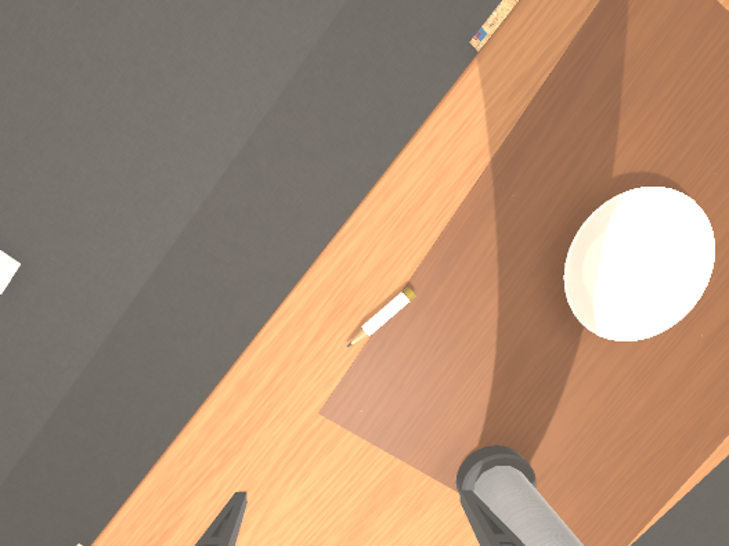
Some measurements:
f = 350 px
<question>does the gripper need to shift left to line up with the plate at (639, 263)
(Y/N)</question>
<answer>N</answer>
<question>How should I move, left or right, to get my gripper in line with the marker at (383, 315)? Tell me briefly.</question>
<answer>Confirmed: right.</answer>
<question>hmm, the spot at pixel (500, 306)... left of my hand or right? Tell me briefly.</question>
<answer>From what I can see, right.</answer>
<question>Q: lateral offset of the spot at pixel (422, 278) from the end effector's fingertips. Tell me briefly.</question>
<answer>My estimate is 91 mm right.</answer>
<question>What is the current distance between the fingertips and the spot at pixel (522, 286)? Tell me briefly.</question>
<answer>Around 339 mm to the spot at pixel (522, 286).</answer>
<question>How far must the end effector move forward until its tips are level with the plate at (639, 263)? Tell me briefly.</question>
<answer>Estimated 270 mm.</answer>
<question>How far forward is the spot at pixel (422, 278), measured from the fingertips along where the gripper points? Tell me briefly.</question>
<answer>Still 267 mm.</answer>
